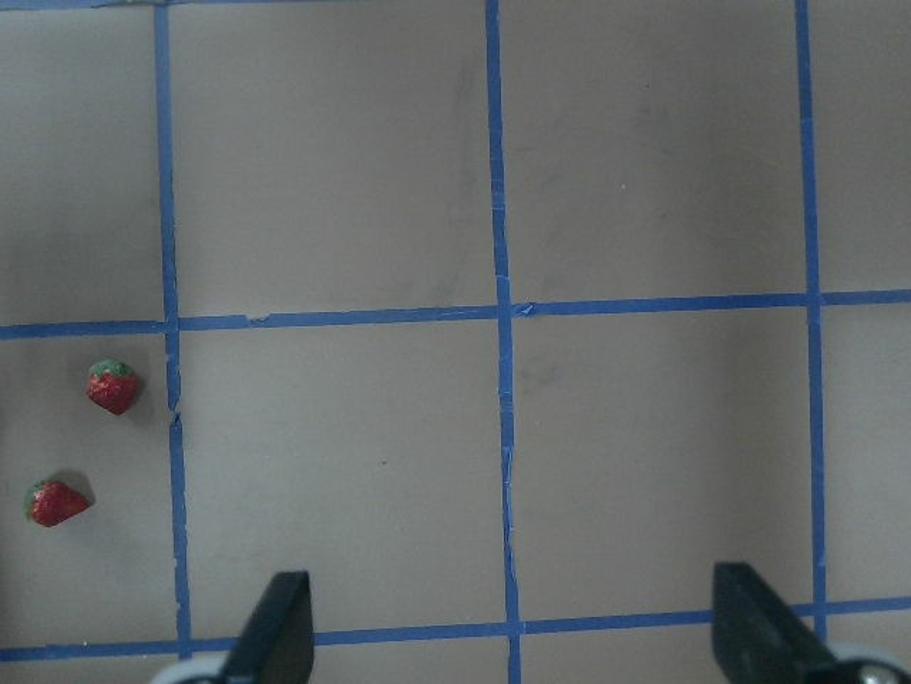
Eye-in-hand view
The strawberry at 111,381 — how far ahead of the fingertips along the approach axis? 29.3 centimeters
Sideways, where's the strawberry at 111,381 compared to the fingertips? Left by 25.3 centimeters
